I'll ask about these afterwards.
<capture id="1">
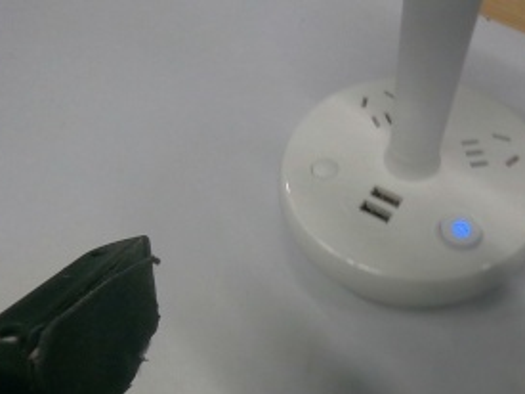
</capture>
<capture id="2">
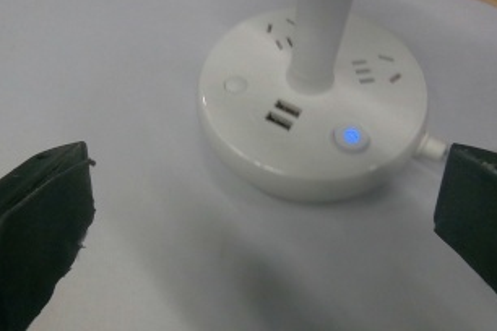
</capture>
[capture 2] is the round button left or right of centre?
right

